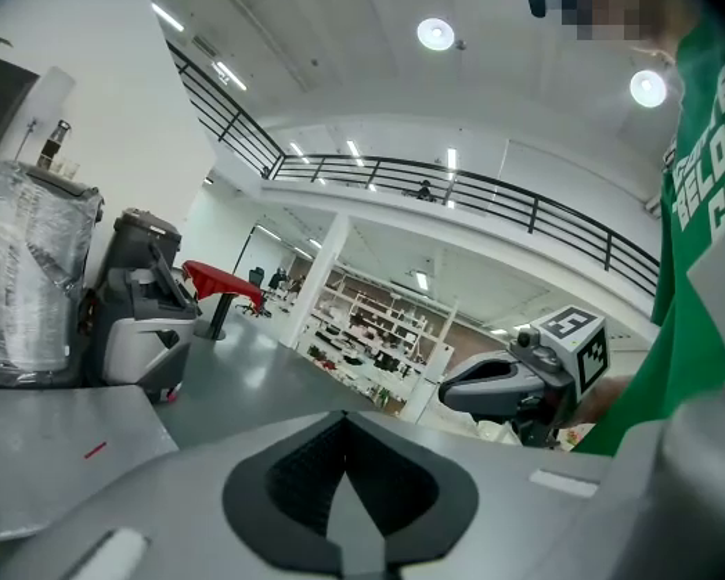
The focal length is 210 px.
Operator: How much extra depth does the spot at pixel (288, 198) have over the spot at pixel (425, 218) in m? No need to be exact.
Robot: 1.0
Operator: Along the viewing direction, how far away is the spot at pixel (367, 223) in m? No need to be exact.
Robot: 3.5
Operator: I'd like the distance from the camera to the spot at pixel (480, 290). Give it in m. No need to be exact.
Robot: 4.6
